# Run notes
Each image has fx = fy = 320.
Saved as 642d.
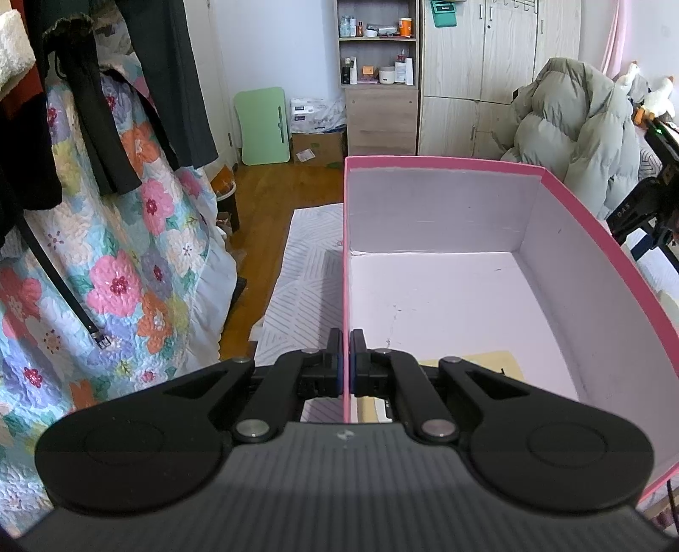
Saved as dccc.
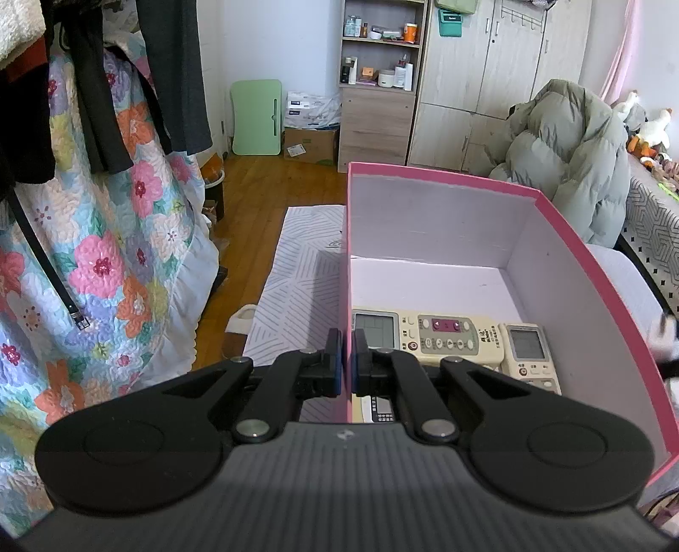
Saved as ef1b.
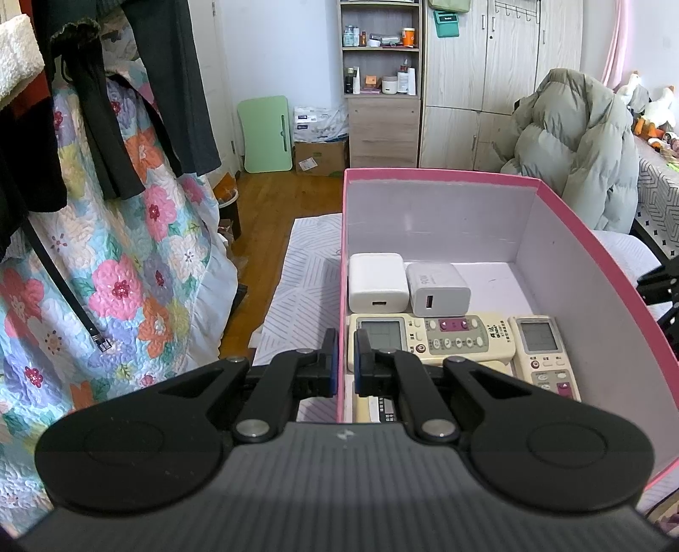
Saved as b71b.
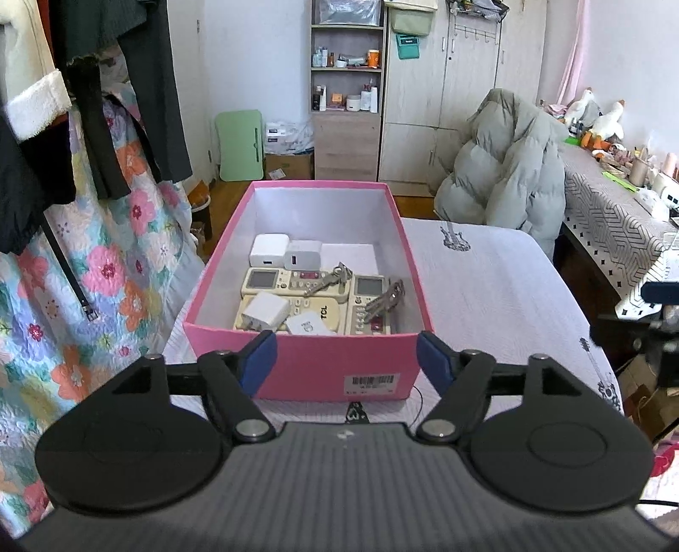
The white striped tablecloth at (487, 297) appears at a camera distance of 428 mm.
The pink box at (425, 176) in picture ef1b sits 277 mm from the camera.
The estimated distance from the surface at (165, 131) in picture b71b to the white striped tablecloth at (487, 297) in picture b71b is 939 mm.
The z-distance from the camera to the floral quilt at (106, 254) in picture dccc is 549 mm.
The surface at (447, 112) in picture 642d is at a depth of 1758 mm.
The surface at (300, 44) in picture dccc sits 1757 mm from the camera.
